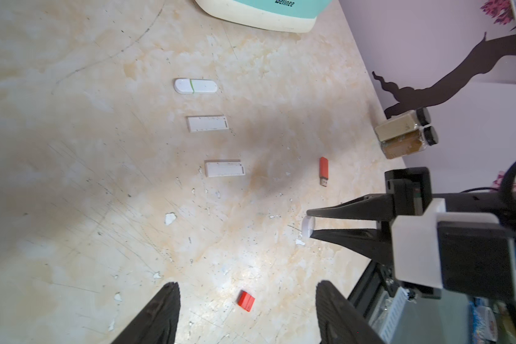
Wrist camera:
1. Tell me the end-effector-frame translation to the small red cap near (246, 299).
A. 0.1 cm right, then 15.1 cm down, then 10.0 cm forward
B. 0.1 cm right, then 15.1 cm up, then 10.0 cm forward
A
